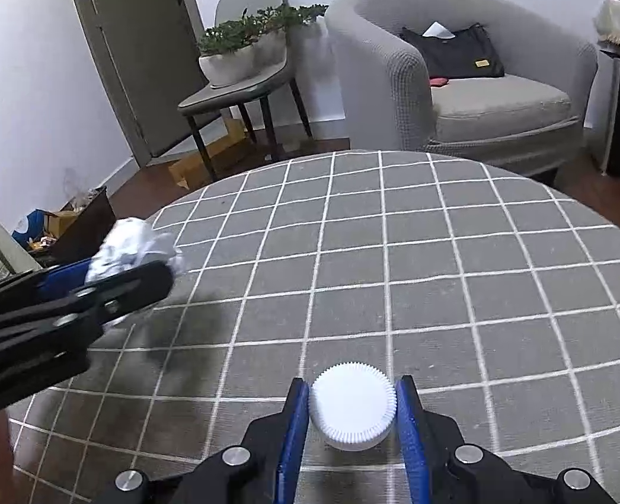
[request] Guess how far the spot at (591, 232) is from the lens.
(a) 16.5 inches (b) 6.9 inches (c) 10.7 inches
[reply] b
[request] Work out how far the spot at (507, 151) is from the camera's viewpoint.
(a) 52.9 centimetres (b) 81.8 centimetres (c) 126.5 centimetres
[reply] b
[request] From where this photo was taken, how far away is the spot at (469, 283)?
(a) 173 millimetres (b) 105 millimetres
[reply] a
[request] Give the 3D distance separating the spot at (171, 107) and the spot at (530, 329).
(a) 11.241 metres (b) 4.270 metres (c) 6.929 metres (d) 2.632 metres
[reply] d
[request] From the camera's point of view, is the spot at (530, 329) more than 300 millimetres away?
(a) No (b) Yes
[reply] a
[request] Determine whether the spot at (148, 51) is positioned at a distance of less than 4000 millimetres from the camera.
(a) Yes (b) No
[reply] a
